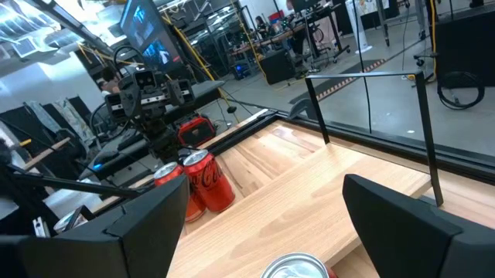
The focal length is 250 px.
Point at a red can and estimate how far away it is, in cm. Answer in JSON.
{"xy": [210, 184], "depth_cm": 49.1}
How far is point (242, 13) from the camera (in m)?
4.455
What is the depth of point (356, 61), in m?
3.724
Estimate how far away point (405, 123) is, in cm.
197.0
